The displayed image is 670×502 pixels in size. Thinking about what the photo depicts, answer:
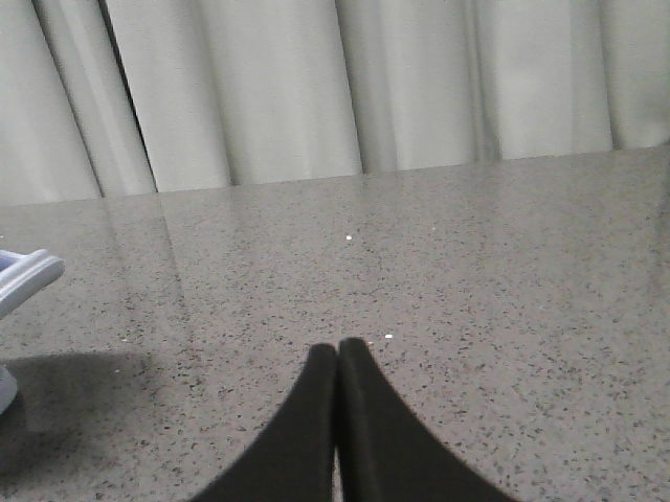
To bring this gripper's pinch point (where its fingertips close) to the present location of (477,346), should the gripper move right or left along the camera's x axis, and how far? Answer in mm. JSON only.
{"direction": "right", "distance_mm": 73}

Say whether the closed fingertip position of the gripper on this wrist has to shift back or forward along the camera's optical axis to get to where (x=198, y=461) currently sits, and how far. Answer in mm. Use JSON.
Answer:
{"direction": "forward", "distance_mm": 105}

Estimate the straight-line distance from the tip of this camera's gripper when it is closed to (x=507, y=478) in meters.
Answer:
0.116

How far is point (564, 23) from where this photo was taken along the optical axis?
1.805 feet

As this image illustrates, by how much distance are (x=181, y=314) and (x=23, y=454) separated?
0.407ft

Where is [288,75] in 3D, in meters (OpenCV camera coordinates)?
(-0.059, -0.190, 0.595)

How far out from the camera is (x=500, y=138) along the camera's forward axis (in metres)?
0.615

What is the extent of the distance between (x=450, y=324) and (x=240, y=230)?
0.831 ft

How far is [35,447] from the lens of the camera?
0.241 m

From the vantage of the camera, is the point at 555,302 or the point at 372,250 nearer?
the point at 555,302

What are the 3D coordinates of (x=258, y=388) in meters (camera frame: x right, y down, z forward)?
(-0.041, 0.076, 0.261)

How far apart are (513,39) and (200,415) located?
0.510 m

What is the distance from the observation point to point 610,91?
1.931 ft

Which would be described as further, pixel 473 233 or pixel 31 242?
pixel 31 242

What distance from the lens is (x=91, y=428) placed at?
0.249m

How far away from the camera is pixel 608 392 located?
9.10 inches

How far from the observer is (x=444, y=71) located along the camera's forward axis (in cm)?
57.9

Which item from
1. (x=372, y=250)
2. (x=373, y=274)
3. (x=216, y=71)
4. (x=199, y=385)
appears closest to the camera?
(x=199, y=385)

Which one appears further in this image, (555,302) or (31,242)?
(31,242)

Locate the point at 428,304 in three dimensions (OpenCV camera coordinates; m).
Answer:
(0.056, 0.040, 0.319)

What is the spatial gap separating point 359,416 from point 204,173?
0.594m

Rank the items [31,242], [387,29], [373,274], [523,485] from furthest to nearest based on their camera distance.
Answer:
[387,29] > [31,242] > [373,274] > [523,485]

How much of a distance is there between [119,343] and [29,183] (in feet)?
1.516

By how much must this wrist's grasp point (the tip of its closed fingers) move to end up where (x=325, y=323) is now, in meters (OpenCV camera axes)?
(-0.009, 0.019, 0.195)

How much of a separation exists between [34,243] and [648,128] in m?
0.692

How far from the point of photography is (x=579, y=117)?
584 millimetres

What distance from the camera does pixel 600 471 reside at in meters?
0.193
